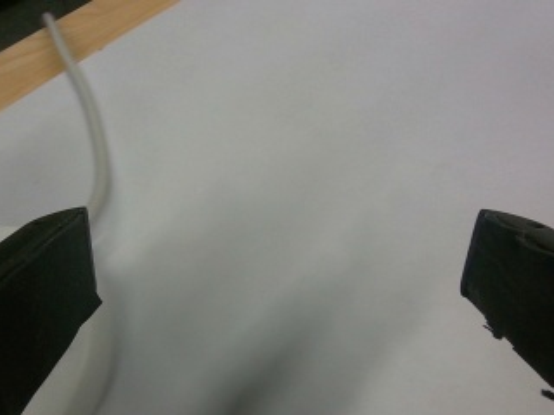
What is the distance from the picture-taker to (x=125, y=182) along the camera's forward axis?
218 millimetres

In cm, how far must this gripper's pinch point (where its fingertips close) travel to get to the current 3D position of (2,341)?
7.3

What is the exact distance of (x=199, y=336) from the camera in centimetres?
17.6

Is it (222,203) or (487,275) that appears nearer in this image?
(487,275)

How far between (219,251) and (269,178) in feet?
0.17

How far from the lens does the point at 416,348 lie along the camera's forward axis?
17.6 centimetres

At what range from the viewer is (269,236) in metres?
0.20

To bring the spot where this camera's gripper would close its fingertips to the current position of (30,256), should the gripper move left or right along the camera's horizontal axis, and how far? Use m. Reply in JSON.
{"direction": "left", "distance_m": 0.043}

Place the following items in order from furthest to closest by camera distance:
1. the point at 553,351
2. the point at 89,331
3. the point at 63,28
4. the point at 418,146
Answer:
the point at 63,28, the point at 418,146, the point at 89,331, the point at 553,351

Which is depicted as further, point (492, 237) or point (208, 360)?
point (208, 360)

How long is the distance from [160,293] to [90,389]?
0.171ft

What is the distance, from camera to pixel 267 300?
0.18 meters

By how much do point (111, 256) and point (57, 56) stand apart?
0.699 feet

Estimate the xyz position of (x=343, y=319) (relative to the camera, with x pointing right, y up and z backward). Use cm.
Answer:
(3.1, -5.3, -18.2)

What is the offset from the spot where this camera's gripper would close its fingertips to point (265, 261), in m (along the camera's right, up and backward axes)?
(-0.005, -0.021, -0.081)

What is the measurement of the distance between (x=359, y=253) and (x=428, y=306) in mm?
40

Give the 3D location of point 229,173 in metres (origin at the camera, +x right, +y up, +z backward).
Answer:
(-0.029, 0.020, -0.222)

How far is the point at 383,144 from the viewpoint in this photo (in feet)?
0.77

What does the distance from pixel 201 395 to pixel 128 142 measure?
155mm

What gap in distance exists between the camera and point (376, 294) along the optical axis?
188 millimetres

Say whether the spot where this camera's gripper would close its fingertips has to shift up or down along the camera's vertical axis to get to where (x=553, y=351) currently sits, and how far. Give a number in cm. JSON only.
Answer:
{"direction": "down", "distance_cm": 1.8}

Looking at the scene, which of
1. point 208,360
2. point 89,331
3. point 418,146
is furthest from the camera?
point 418,146

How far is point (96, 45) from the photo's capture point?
30.0 cm

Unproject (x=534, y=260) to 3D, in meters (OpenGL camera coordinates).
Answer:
(0.047, -0.010, -0.073)

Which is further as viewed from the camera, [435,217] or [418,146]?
[418,146]

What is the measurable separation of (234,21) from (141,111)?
11.1 centimetres

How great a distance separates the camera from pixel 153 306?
18.2cm
